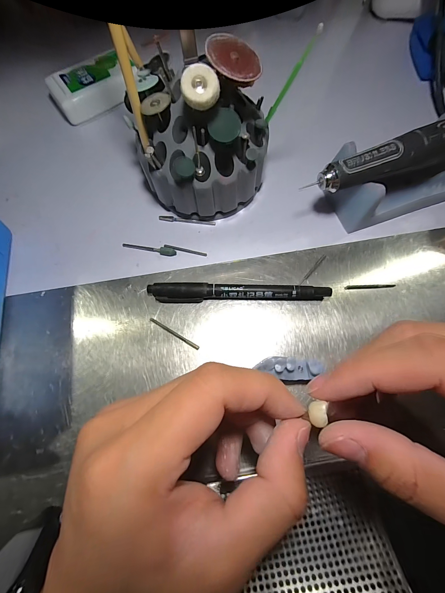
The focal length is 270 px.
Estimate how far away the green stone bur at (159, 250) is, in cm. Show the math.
Edge pixels: (122, 244), (176, 252)
Actual size across the view ≈ 4.6 cm
Size in the image = sqrt((176 - 122)^2 + (252 - 244)^2) = 55 px
Distance = focal length * actual size / size in the image = 270 * 4.6 / 55 = 22.6 cm
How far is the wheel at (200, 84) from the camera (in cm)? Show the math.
Edge pixels: (200, 62), (200, 111)
Actual size across the view ≈ 2.8 cm
Size in the image = 111 - 62 = 49 px
Distance = focal length * actual size / size in the image = 270 * 2.8 / 49 = 15.4 cm
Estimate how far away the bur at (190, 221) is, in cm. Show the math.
Edge pixels: (158, 217), (215, 222)
Actual size across the view ≈ 5.0 cm
Size in the image = sqrt((215 - 158)^2 + (222 - 217)^2) = 57 px
Distance = focal length * actual size / size in the image = 270 * 5.0 / 57 = 23.7 cm
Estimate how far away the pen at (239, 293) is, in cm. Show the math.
Edge pixels: (146, 292), (331, 292)
Actual size across the view ≈ 14.1 cm
Size in the image = 331 - 146 = 185 px
Distance = focal length * actual size / size in the image = 270 * 14.1 / 185 = 20.6 cm
